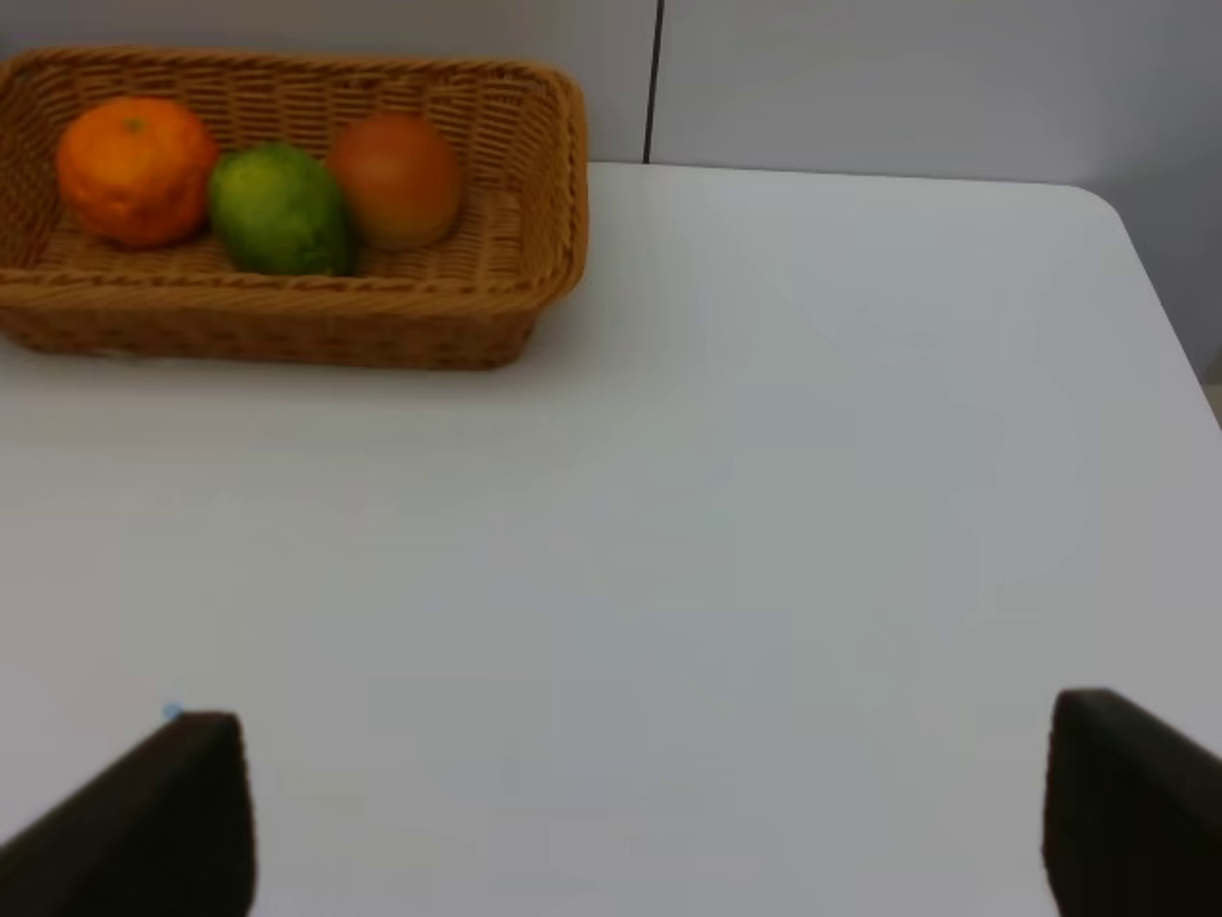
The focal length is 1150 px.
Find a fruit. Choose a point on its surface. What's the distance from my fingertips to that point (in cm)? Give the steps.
Where the fingertips would meet: pixel (654, 762), depth: about 12.0 cm
Fruit: pixel (138, 157), depth: about 54.1 cm
Ahead = object depth - fingertip depth = 54.1 - 12.0 = 42.1 cm
Right of the fingertips: about -22.4 cm
Down from the fingertips: about -17.5 cm
Total distance = sqrt(ahead^2 + right^2 + down^2) = sqrt(42.1^2 + (-22.4)^2 + (-17.5)^2) = 50.8 cm
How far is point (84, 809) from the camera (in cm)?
9.6
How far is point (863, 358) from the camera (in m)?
0.57
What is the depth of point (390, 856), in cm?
38.2
